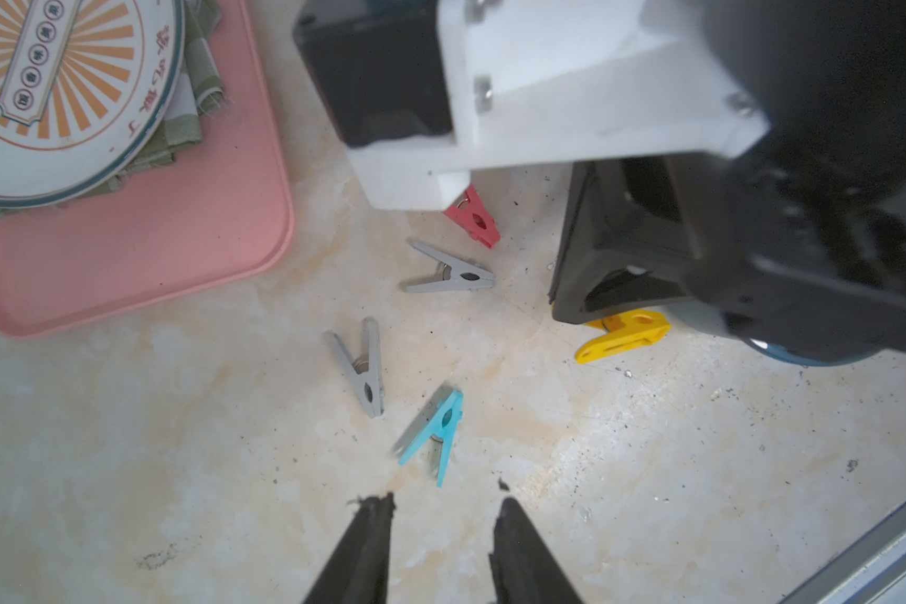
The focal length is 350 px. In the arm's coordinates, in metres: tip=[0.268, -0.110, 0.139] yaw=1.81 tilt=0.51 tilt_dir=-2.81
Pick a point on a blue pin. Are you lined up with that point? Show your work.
Blue pin: pixel (440, 427)
Where the gripper would land: (439, 403)
Offset right in the image ≈ 0.001 m
Offset up in the image ≈ -0.014 m
Image right, in the arm's axes = (cos(yaw), sin(yaw)) = (cos(1.81), sin(1.81)) = (-0.237, 0.972)
Image up, in the arm's axes = (-sin(yaw), cos(yaw)) = (-0.972, -0.237)
Move = offset right · image right + offset up · image up = 0.001 · (-0.237, 0.972) + (-0.014) · (-0.972, -0.237) = (0.013, 0.004) m
Goal = tip + move = (0.268, -0.110) + (0.013, 0.004) = (0.281, -0.106) m
Distance to move = √(0.013² + 0.004²) = 0.014 m
Lined up (within 0.02 m)? 0.014 < 0.02, so yes
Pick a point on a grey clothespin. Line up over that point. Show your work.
Grey clothespin: pixel (363, 371)
Where the gripper would land: (439, 403)
Offset right in the image ≈ -0.046 m
Offset up in the image ≈ 0.017 m
Image right, in the arm's axes = (cos(yaw), sin(yaw)) = (cos(1.81), sin(1.81)) = (-0.237, 0.972)
Image up, in the arm's axes = (-sin(yaw), cos(yaw)) = (-0.972, -0.237)
Move = offset right · image right + offset up · image up = -0.046 · (-0.237, 0.972) + 0.017 · (-0.972, -0.237) = (-0.006, -0.049) m
Goal = tip + move = (0.268, -0.110) + (-0.006, -0.049) = (0.262, -0.159) m
Distance to move = √((-0.006)² + (-0.049)²) = 0.049 m
Already lined up (within 0.02 m)? 0.049 ≥ 0.02, so no
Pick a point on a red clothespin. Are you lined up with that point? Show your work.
Red clothespin: pixel (468, 211)
Where the gripper would land: (439, 403)
Offset right in the image ≈ 0.019 m
Offset up in the image ≈ 0.108 m
Image right, in the arm's axes = (cos(yaw), sin(yaw)) = (cos(1.81), sin(1.81)) = (-0.237, 0.972)
Image up, in the arm's axes = (-sin(yaw), cos(yaw)) = (-0.972, -0.237)
Move = offset right · image right + offset up · image up = 0.019 · (-0.237, 0.972) + 0.108 · (-0.972, -0.237) = (-0.109, -0.007) m
Goal = tip + move = (0.268, -0.110) + (-0.109, -0.007) = (0.159, -0.117) m
Distance to move = √((-0.109)² + (-0.007)²) = 0.109 m
Lined up (within 0.02 m)? 0.109 ≥ 0.02, so no
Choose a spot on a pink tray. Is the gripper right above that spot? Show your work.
Pink tray: pixel (195, 229)
Where the gripper would land: (439, 403)
Offset right in the image ≈ -0.159 m
Offset up in the image ≈ 0.104 m
Image right, in the arm's axes = (cos(yaw), sin(yaw)) = (cos(1.81), sin(1.81)) = (-0.237, 0.972)
Image up, in the arm's axes = (-sin(yaw), cos(yaw)) = (-0.972, -0.237)
Move = offset right · image right + offset up · image up = -0.159 · (-0.237, 0.972) + 0.104 · (-0.972, -0.237) = (-0.063, -0.179) m
Goal = tip + move = (0.268, -0.110) + (-0.063, -0.179) = (0.205, -0.289) m
Distance to move = √((-0.063)² + (-0.179)²) = 0.190 m
Lined up (within 0.02 m)? 0.190 ≥ 0.02, so no
